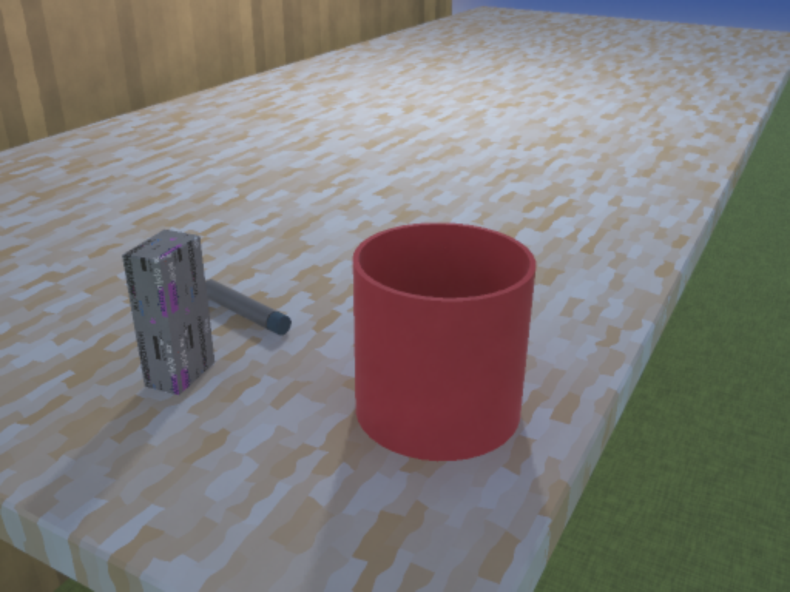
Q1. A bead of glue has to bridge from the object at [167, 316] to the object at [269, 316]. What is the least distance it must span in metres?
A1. approx. 0.043 m

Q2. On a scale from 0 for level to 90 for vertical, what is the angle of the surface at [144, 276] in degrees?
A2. approx. 90 degrees

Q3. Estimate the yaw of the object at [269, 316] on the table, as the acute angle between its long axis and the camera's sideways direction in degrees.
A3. approx. 41 degrees

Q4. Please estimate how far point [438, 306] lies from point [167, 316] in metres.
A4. approx. 0.153 m

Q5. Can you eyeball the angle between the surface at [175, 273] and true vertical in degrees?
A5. approx. 0 degrees

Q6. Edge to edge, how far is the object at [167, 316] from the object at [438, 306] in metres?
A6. approx. 0.092 m

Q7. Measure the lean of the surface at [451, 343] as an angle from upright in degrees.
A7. approx. 0 degrees

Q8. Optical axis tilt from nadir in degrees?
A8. approx. 62 degrees

